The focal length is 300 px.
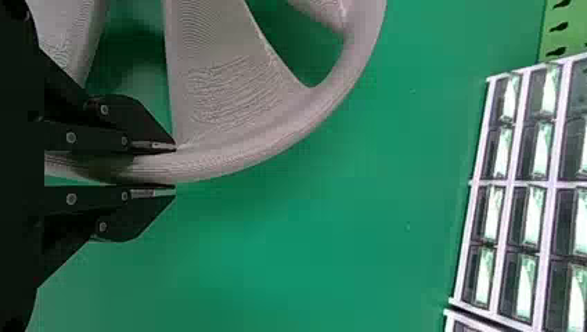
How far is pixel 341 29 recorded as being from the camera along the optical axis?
20.6 centimetres

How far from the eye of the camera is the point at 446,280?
38.4cm

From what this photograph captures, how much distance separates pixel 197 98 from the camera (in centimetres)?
14.6

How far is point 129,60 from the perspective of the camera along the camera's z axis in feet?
0.678

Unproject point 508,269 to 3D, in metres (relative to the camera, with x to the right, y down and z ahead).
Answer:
(0.246, 0.115, 0.340)

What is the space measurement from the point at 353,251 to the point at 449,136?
0.210 metres

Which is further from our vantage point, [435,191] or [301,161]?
[435,191]

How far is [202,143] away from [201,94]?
0.079 ft

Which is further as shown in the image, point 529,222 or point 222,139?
point 529,222

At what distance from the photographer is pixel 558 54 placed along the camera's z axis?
51.7cm

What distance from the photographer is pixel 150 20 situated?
0.213m

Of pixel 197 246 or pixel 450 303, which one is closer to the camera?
pixel 197 246

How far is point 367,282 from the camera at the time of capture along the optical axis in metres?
0.318

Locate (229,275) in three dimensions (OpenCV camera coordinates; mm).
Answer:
(-54, 88, 244)

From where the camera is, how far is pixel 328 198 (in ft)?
0.969

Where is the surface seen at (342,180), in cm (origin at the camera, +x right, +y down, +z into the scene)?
(4.8, 1.2, 30.4)

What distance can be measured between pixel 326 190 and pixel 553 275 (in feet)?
0.842

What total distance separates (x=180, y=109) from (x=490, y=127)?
1.395 feet

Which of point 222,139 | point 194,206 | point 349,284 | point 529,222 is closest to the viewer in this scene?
point 222,139

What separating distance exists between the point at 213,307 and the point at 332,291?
0.119 m

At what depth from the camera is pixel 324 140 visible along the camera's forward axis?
0.293 m

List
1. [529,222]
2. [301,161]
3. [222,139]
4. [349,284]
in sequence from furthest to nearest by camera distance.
[529,222], [349,284], [301,161], [222,139]

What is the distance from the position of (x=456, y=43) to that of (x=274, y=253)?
1.220ft
